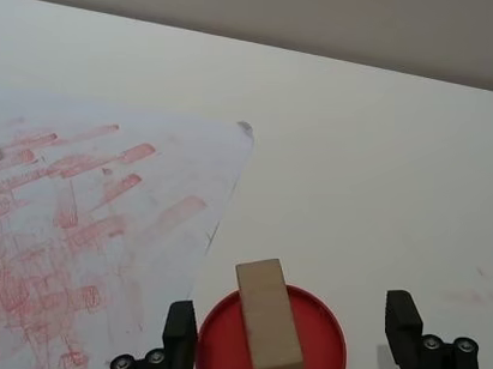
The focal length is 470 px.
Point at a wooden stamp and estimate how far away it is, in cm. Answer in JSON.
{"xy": [269, 326], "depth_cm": 17.8}
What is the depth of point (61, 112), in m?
0.317
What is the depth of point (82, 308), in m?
0.219
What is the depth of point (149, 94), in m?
0.333
